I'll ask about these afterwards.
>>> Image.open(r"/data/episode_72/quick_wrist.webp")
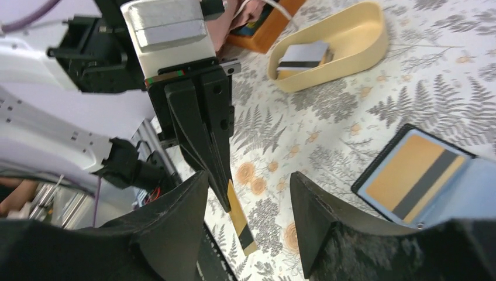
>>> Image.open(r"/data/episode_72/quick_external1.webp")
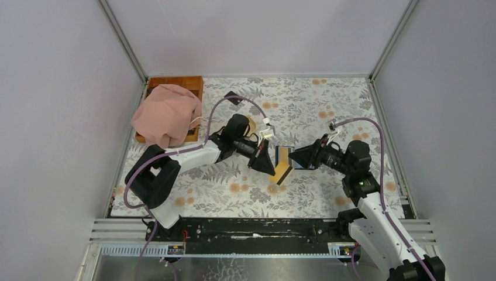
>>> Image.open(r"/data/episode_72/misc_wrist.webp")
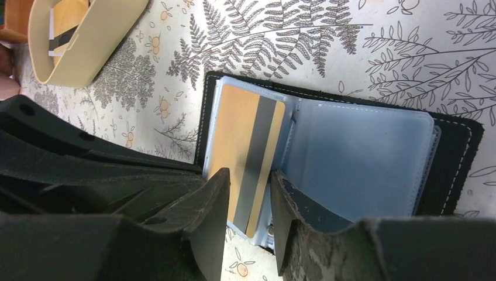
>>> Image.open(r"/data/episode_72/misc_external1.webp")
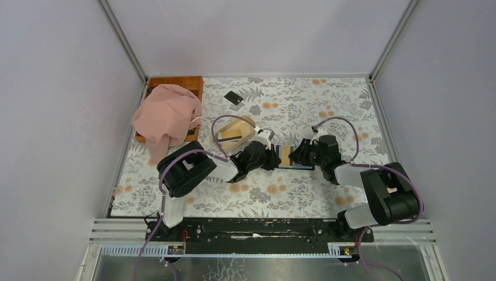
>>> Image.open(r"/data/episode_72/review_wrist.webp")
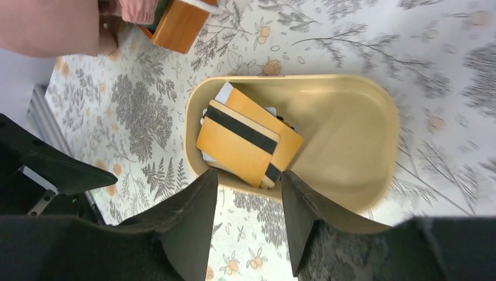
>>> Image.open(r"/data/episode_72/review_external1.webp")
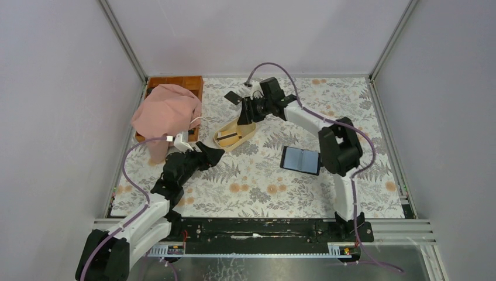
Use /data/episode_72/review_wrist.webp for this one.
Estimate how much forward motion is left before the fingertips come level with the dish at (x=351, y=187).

about 0.9 inches

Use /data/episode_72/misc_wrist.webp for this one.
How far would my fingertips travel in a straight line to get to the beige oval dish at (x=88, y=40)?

about 8.2 inches

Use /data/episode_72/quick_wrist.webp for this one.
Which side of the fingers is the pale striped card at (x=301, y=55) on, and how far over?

3.4 inches to the right

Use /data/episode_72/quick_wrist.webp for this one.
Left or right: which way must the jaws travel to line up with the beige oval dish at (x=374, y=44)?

right

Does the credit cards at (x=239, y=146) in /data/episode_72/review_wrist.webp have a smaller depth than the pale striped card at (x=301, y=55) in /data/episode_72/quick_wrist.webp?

yes

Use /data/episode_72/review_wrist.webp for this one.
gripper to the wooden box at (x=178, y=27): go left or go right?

left

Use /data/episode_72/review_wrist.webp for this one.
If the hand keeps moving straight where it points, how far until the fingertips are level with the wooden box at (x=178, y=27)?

about 7.4 inches

